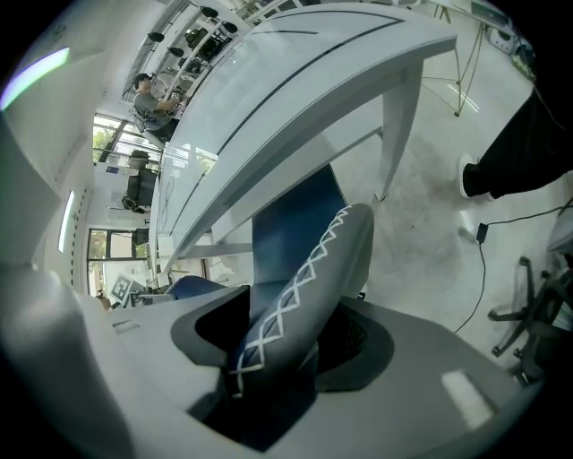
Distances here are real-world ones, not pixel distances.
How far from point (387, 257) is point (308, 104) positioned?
81.9cm

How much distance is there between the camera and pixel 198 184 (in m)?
0.178

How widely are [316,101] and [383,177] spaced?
1.401 ft

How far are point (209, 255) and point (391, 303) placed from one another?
0.975 metres

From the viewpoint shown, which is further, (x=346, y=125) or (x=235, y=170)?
(x=346, y=125)

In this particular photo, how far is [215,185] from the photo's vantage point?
0.485ft

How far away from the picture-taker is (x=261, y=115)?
0.108 meters

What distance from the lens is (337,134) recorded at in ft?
0.854

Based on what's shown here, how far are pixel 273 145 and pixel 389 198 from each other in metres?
0.789

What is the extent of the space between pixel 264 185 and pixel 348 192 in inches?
23.57

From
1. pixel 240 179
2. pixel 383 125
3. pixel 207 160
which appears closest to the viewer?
pixel 240 179

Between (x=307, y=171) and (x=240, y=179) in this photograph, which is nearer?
(x=240, y=179)

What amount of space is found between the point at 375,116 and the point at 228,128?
0.297 m

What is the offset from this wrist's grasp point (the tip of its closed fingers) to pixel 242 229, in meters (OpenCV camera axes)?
(-0.420, -0.036, 1.212)

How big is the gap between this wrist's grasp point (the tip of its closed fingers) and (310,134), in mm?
171

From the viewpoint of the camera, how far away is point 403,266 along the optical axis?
583 millimetres

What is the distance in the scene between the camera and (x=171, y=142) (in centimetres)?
41.6

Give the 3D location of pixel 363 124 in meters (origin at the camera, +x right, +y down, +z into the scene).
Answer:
(0.168, -0.222, 0.227)

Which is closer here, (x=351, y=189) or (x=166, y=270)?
(x=166, y=270)

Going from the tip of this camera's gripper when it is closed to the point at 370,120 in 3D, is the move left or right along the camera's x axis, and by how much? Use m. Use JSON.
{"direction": "right", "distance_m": 0.189}

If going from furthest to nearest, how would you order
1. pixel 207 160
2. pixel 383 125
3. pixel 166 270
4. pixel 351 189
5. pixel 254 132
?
pixel 351 189, pixel 166 270, pixel 383 125, pixel 207 160, pixel 254 132

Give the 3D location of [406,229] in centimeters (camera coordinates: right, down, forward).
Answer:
(64.5, 1.4, 58.4)

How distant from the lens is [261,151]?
117 millimetres

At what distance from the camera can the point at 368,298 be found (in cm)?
67.7

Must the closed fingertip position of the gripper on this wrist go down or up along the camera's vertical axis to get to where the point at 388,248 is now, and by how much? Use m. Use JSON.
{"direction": "down", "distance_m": 0.064}

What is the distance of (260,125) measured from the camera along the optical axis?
0.354 ft

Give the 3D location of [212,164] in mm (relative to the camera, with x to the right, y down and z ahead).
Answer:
(-94, -82, 155)
